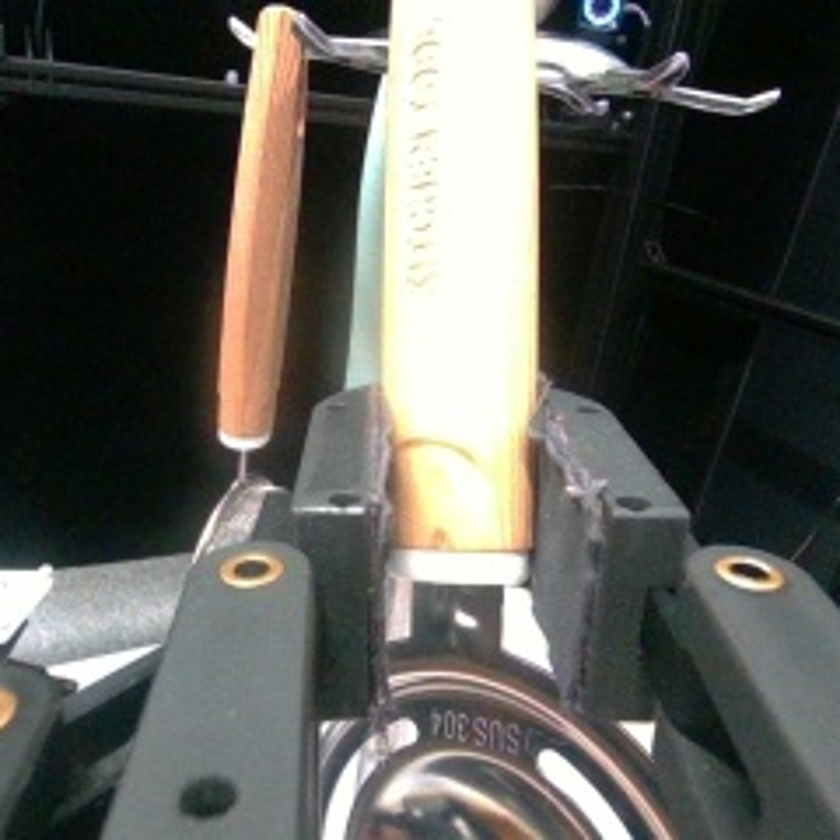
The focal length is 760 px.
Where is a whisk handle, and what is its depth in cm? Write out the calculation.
Location: (267, 246)
Opposite edges: (229, 225), (295, 233)
Apparent size = sqrt((295 - 229)^2 + (233 - 225)^2) = 66 px
Real size: about 1.8 cm
Depth = focal length * real size / apparent size = 760 * 1.8 / 66 = 20.7 cm
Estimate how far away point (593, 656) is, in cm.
7.8
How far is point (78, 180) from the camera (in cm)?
106.9
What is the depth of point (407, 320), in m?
0.11
